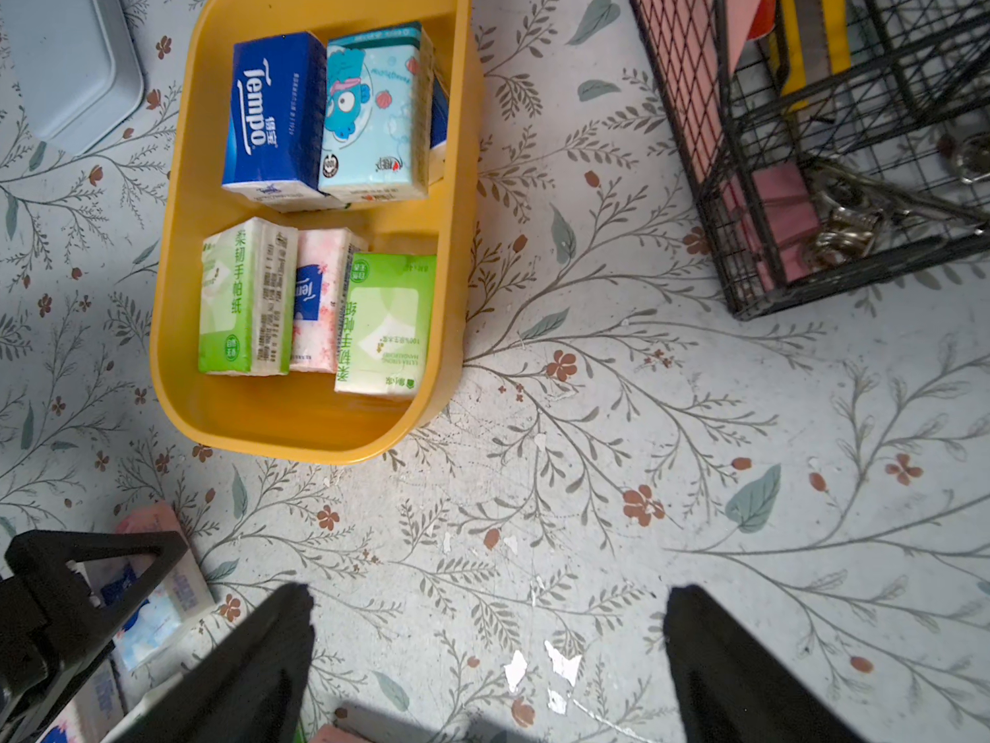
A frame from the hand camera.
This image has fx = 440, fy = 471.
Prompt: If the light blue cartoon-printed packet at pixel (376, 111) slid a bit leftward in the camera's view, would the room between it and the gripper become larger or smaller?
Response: larger

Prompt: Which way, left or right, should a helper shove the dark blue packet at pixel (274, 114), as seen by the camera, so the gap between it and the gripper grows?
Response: left

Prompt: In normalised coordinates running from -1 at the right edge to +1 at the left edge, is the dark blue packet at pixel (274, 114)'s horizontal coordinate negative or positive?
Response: positive

